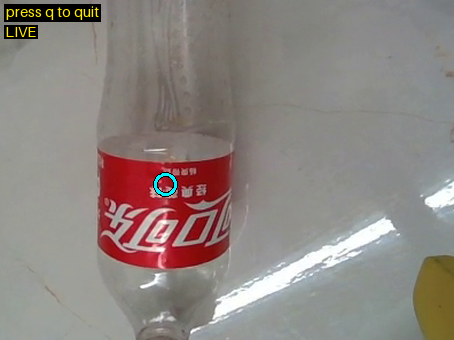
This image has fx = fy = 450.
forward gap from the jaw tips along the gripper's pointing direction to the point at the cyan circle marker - 3.1 inches
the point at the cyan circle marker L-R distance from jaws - Left: 0.4 inches
